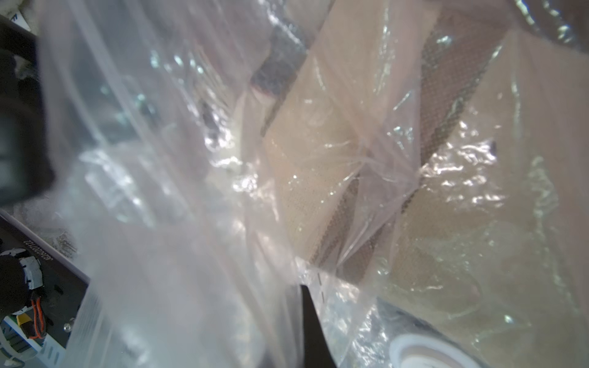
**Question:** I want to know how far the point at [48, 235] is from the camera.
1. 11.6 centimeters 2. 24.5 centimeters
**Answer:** 2

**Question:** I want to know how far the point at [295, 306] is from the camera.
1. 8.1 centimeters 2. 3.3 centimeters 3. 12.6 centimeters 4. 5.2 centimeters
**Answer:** 1

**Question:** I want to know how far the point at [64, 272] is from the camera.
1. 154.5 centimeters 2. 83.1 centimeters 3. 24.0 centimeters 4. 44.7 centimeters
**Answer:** 3

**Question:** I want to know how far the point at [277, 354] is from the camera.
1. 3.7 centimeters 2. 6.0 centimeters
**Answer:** 2

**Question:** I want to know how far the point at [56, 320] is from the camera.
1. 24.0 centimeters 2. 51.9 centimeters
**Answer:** 1

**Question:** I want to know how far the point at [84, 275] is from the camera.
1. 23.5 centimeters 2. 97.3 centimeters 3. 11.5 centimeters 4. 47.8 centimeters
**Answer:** 1

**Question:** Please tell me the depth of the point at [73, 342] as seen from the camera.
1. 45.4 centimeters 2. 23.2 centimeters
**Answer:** 2

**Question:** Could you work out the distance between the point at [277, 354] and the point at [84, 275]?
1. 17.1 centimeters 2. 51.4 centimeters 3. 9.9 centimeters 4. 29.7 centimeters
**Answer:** 4

